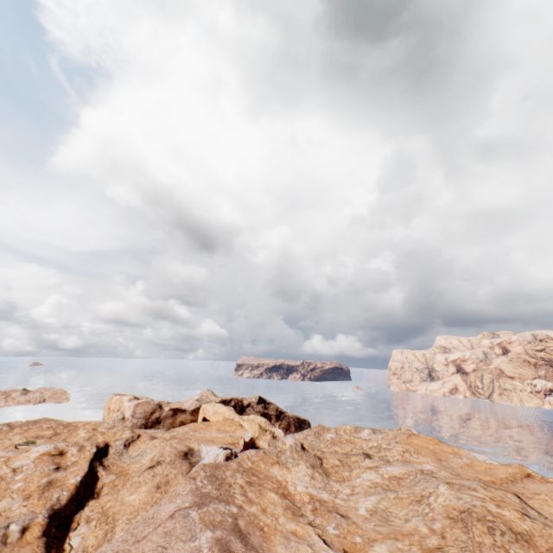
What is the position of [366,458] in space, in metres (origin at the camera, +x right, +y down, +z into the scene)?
(10.73, 21.61, 32.84)

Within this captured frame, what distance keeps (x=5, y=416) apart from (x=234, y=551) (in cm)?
10239

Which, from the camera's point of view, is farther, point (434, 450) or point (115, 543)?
point (434, 450)

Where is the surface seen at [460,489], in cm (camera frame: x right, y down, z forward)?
(1431, 1653, 2145)

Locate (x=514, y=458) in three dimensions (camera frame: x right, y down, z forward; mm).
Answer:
(57091, 43621, 66312)

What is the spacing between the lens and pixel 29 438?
43156mm

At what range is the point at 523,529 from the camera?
17641mm

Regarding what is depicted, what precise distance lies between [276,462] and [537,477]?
89.0ft

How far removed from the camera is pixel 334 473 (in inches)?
1156

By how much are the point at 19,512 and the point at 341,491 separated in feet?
84.1

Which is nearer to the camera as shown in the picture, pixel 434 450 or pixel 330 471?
pixel 330 471

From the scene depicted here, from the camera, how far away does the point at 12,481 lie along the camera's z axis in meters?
24.4

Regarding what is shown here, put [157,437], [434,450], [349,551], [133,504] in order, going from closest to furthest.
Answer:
[349,551], [133,504], [434,450], [157,437]

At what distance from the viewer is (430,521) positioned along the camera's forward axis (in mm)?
19203

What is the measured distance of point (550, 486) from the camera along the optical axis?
2602 centimetres

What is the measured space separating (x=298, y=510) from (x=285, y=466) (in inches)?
295

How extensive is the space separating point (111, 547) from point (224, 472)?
9057 mm

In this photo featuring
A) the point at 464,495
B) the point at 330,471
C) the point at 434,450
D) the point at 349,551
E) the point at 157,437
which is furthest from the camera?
the point at 157,437

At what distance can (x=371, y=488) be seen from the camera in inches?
996

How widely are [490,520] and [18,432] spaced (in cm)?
6232

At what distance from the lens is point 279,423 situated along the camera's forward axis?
250 feet

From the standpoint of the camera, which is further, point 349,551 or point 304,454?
point 304,454

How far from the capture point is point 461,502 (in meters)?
19.7
